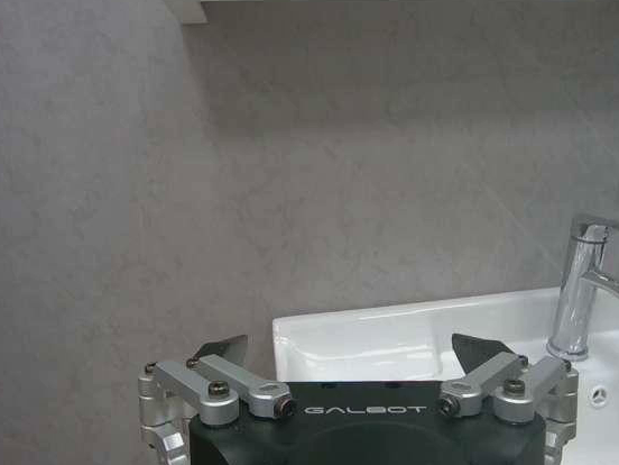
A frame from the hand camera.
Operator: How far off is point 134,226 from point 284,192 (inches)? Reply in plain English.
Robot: Point 284,192 and point 134,226 sit about 7.5 in from each other.
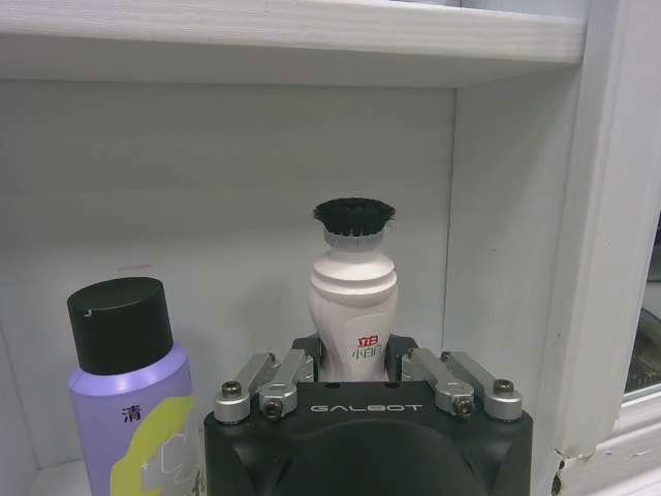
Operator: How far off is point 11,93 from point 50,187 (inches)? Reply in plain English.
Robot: Point 50,187 and point 11,93 sit about 1.7 in from each other.
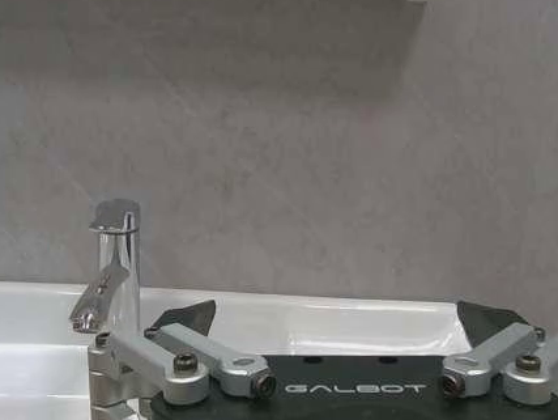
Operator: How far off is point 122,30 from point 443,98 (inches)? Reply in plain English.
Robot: Point 443,98 and point 122,30 sit about 14.8 in from each other.
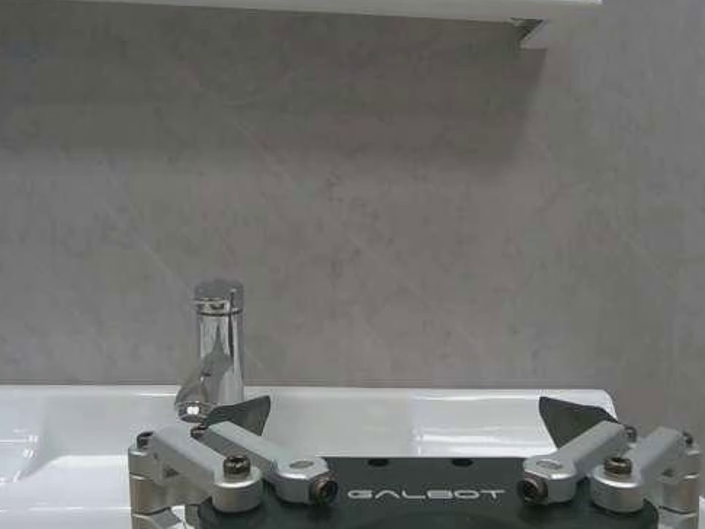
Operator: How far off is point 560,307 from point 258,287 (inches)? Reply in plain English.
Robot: Point 258,287 and point 560,307 sit about 12.9 in from each other.
